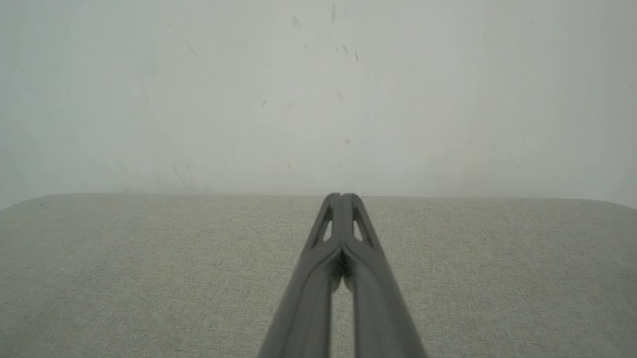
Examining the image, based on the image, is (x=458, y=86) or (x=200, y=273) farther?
(x=458, y=86)

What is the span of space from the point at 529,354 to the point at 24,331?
417 millimetres

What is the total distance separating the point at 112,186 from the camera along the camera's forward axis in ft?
2.55

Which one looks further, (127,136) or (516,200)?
(127,136)

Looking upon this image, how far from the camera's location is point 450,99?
0.49m

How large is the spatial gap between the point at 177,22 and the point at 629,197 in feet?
2.88

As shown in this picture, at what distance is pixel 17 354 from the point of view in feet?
0.84

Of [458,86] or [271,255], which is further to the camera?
[458,86]

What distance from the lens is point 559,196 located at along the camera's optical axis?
20.61 inches

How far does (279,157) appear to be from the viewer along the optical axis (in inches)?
24.59

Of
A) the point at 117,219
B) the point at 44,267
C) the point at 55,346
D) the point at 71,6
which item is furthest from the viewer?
the point at 71,6

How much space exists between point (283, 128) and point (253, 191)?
0.17 m

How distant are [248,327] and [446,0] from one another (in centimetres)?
49.1

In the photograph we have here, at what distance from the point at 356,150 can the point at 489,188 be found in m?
0.26

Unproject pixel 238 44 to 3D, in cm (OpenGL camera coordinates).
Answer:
(-14.1, 23.7, -53.0)

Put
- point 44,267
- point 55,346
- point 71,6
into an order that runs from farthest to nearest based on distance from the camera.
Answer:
point 71,6
point 44,267
point 55,346

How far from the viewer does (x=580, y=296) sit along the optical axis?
244 mm

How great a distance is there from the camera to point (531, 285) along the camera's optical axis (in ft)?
0.85

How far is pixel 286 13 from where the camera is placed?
0.49 meters

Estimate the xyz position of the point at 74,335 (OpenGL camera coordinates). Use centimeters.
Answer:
(-20.6, -13.2, -26.8)

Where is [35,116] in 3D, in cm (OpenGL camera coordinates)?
(-66.0, 14.6, -72.4)

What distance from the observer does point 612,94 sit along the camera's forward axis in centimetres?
42.5

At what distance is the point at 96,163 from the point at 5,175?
13.75 inches
